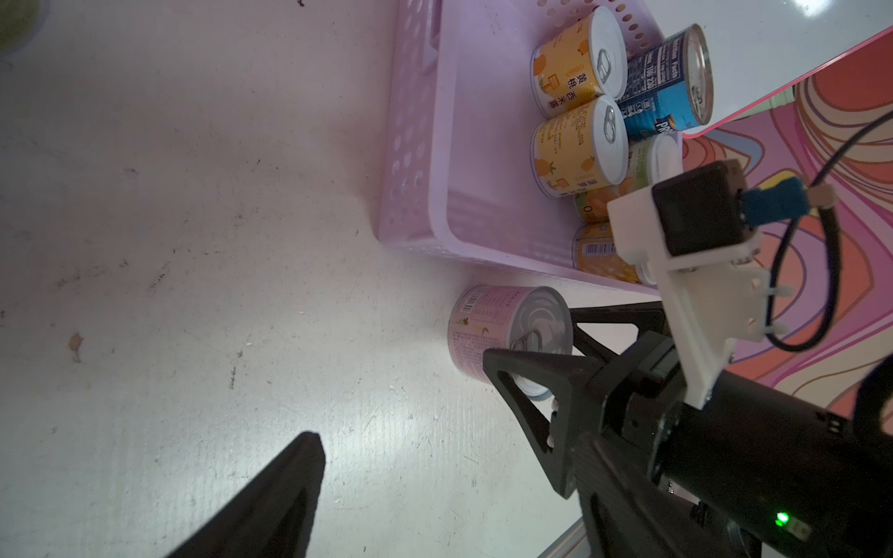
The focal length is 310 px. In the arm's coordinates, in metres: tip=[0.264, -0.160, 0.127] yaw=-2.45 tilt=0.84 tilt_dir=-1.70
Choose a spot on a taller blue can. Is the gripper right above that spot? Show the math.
Taller blue can: pixel (661, 87)
Going straight down, the gripper lands at: (325, 376)
Gap right in the image ~ 0.270 m
Gap up in the image ~ 0.226 m
Image right, in the arm's axes = (cos(yaw), sin(yaw)) = (cos(-2.45), sin(-2.45)) = (-0.770, -0.638)
Image up, in the arm's axes = (-sin(yaw), cos(yaw)) = (0.638, -0.770)
Move = gap right * image right + gap up * image up = 0.270 * (-0.770, -0.638) + 0.226 * (0.638, -0.770) = (-0.064, -0.346) m
Target = tip + move = (0.264, -0.160) + (-0.064, -0.346) = (0.200, -0.506) m
Distance to move = sqrt((-0.064)**2 + (-0.346)**2) = 0.352 m
Lined up (within 0.02 m)? 0.352 >= 0.02, so no
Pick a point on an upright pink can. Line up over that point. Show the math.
Upright pink can: pixel (487, 328)
Going straight down, the gripper lands at: (325, 376)
Gap right in the image ~ 0.096 m
Gap up in the image ~ 0.023 m
Image right, in the arm's axes = (cos(yaw), sin(yaw)) = (cos(-2.45), sin(-2.45)) = (-0.770, -0.638)
Image up, in the arm's axes = (-sin(yaw), cos(yaw)) = (0.638, -0.770)
Move = gap right * image right + gap up * image up = 0.096 * (-0.770, -0.638) + 0.023 * (0.638, -0.770) = (-0.059, -0.079) m
Target = tip + move = (0.264, -0.160) + (-0.059, -0.079) = (0.205, -0.239) m
Distance to move = sqrt((-0.059)**2 + (-0.079)**2) = 0.099 m
Lined up already (within 0.02 m)? 0.099 >= 0.02, so no
